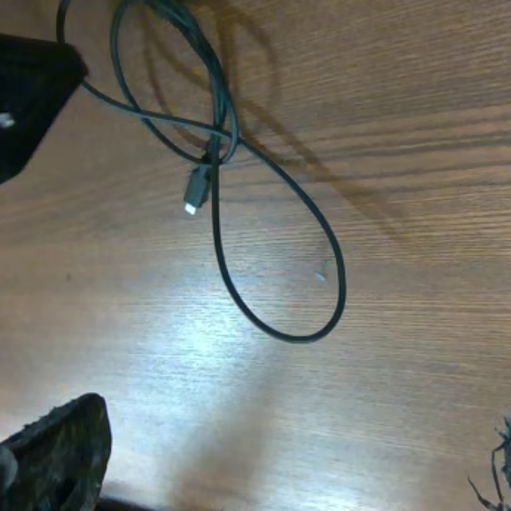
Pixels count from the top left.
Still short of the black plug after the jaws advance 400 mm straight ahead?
no
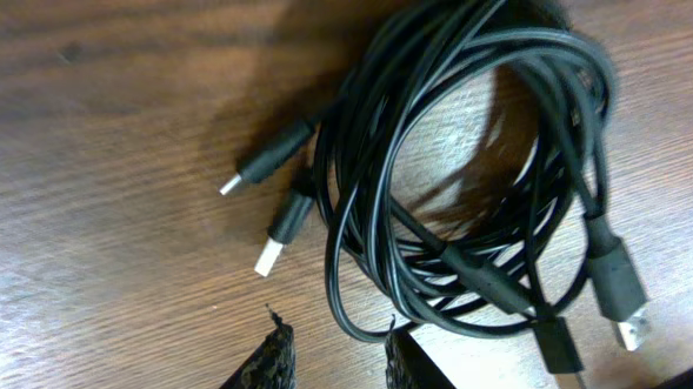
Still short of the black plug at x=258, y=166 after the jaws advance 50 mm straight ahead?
no
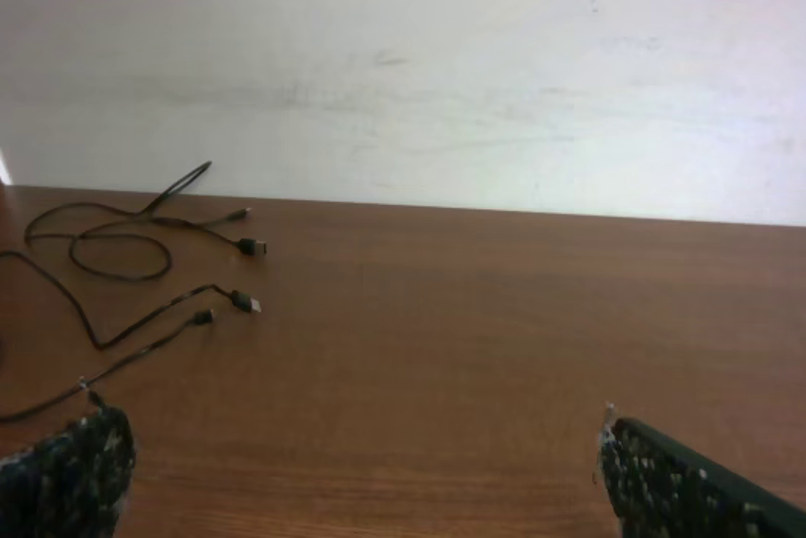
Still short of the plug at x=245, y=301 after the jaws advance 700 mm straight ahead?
no
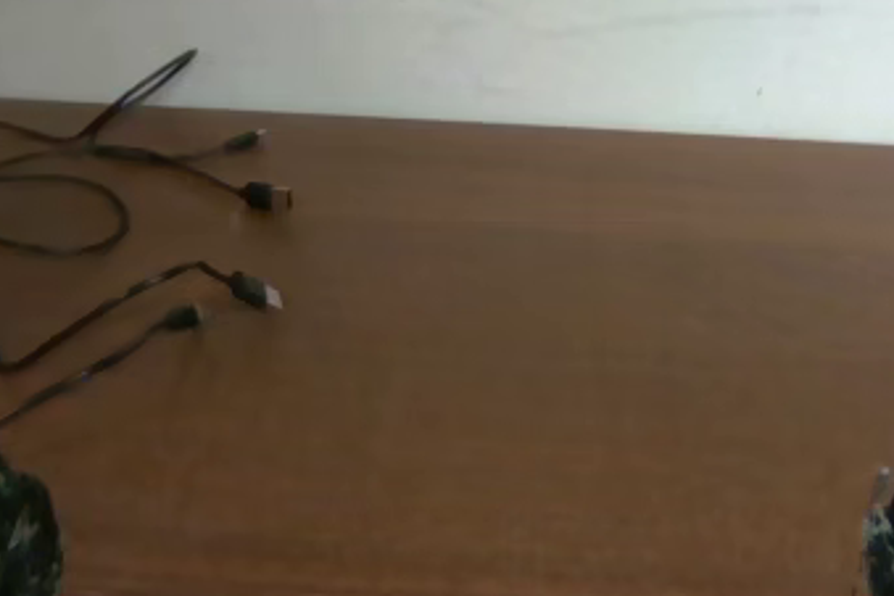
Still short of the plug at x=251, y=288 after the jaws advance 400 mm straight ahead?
no
